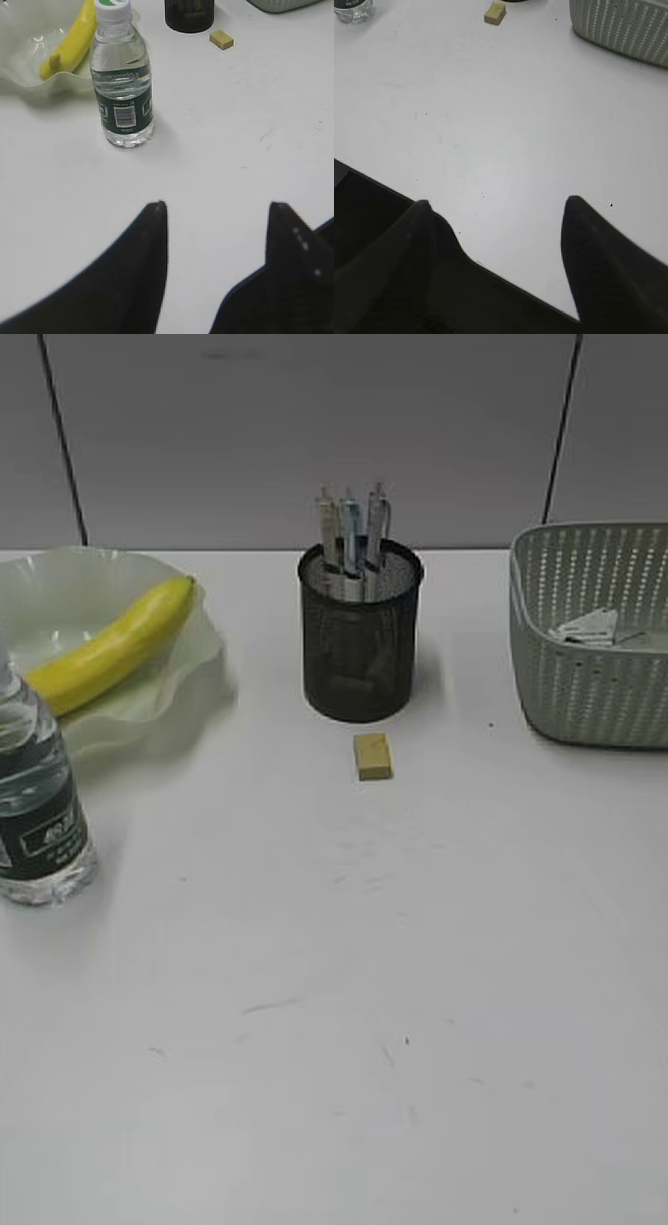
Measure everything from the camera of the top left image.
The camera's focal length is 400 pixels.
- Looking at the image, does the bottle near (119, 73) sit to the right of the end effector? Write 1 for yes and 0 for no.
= 0
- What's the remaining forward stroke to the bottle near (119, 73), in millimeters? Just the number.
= 267
